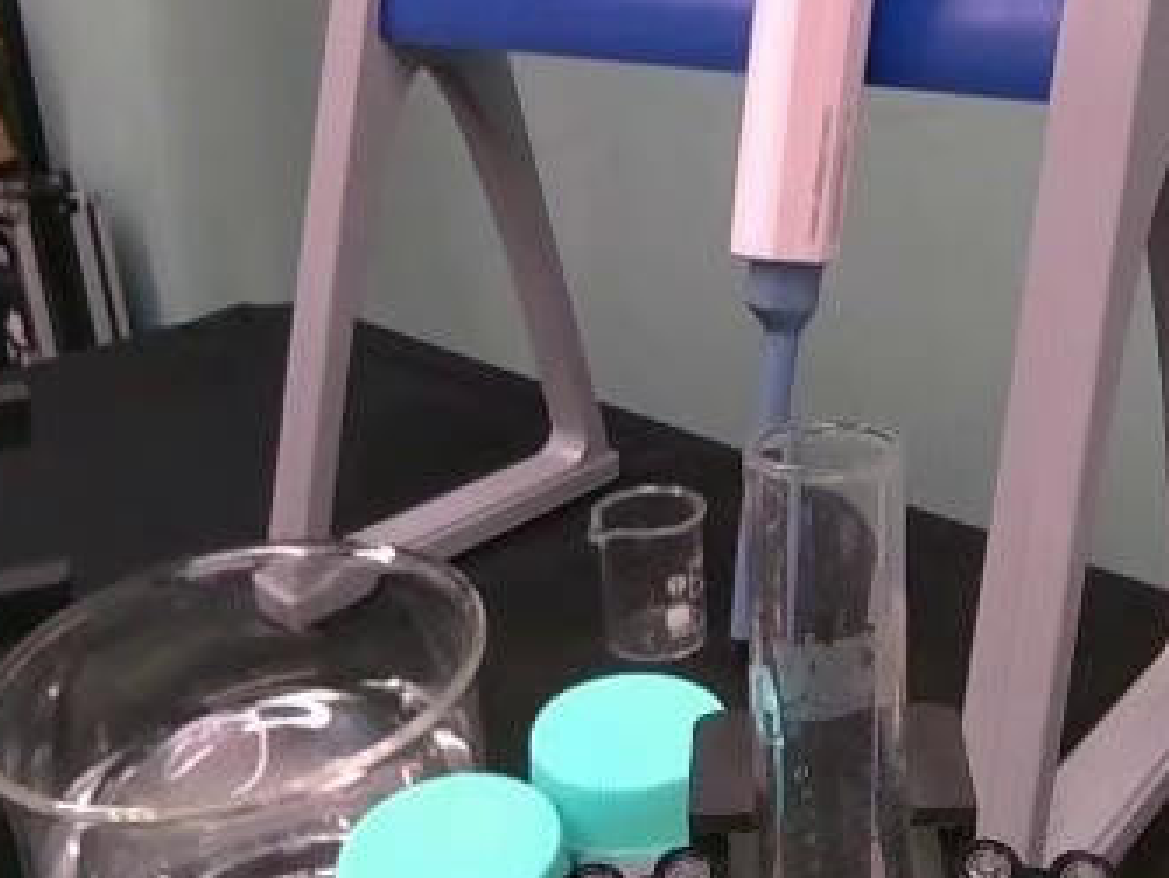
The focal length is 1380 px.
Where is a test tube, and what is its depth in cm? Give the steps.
Pixel: (824, 634)
Opposite edges: (754, 730), (905, 725)
Span in the image = √((905 - 754)² + (730 - 725)²) = 151 px
True span ≈ 1.7 cm
Depth = focal length × true span / span in the image = 1380 × 1.7 / 151 = 15.5 cm
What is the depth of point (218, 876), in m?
0.23
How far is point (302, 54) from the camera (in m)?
1.32
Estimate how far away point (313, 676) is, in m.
0.31
